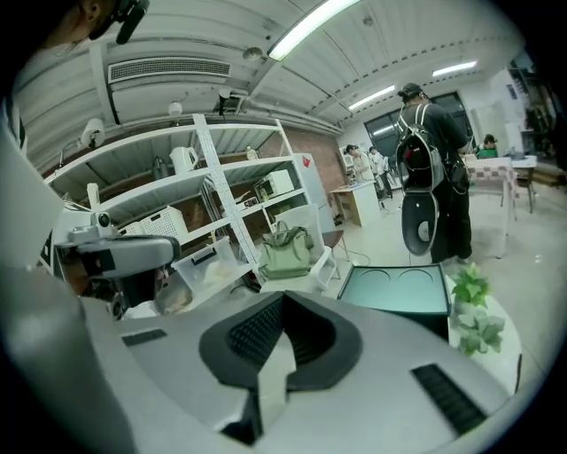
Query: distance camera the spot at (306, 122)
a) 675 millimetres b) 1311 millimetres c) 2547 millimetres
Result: c
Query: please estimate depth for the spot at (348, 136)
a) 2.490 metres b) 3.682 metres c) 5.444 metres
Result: b
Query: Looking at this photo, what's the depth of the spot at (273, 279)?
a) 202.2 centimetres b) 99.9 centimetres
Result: b
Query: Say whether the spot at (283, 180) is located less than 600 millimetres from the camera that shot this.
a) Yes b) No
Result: b
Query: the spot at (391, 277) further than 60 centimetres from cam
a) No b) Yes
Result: a
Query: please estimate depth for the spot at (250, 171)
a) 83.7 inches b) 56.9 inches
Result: b
